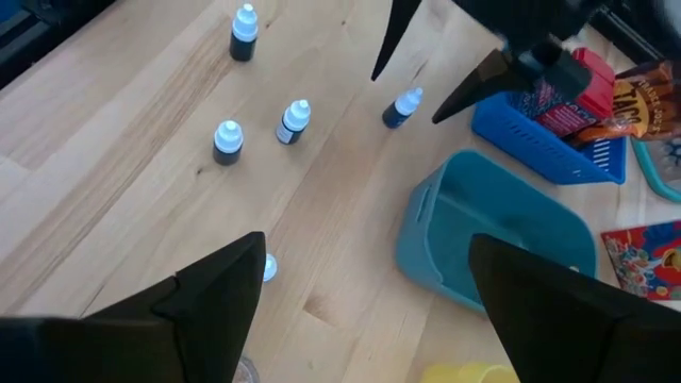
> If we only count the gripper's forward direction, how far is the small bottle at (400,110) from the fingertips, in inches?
7.9 inches or so.
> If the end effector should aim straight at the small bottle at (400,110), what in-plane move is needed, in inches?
Move the gripper 1.6 inches right and 0.6 inches up.
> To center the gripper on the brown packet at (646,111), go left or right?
The answer is right.
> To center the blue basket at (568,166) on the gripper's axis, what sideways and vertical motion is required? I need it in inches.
In the end effector's frame, pointing the fingers straight at the blue basket at (568,166) calls for a shift of 8.3 inches right and 1.6 inches down.
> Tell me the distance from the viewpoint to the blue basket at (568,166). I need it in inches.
The depth is 13.0 inches.
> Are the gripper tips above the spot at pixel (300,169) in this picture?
No.
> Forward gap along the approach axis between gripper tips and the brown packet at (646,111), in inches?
Approximately 8.9 inches.
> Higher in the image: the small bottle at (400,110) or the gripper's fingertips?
In the image, the small bottle at (400,110) appears higher than the gripper's fingertips.
